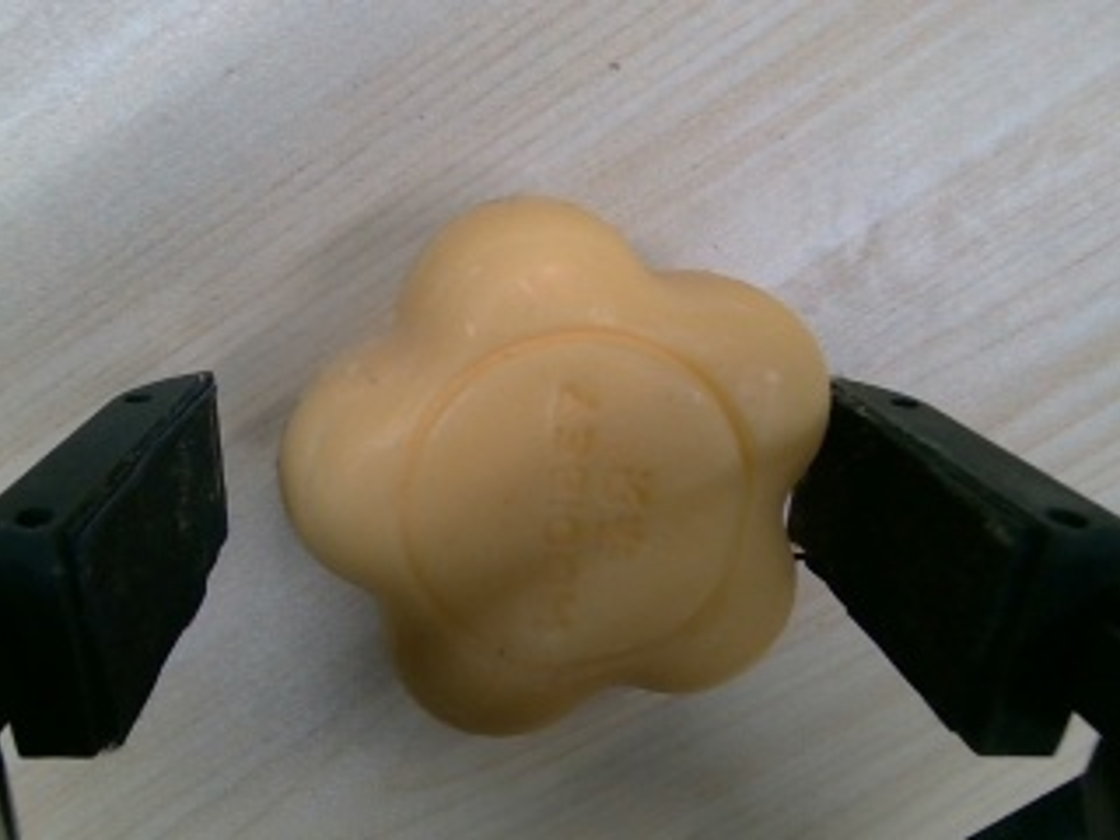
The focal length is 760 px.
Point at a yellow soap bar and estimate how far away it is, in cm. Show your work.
Location: (547, 453)
Edges: (403, 679), (737, 282)
Size in pixels = sqrt((737 - 403)**2 + (679 - 282)**2) = 519 px
True size ~ 5.7 cm
Depth = focal length * true size / size in pixels = 760 * 5.7 / 519 = 8.3 cm
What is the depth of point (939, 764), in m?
0.134
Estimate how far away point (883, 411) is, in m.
0.086
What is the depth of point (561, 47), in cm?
10.6
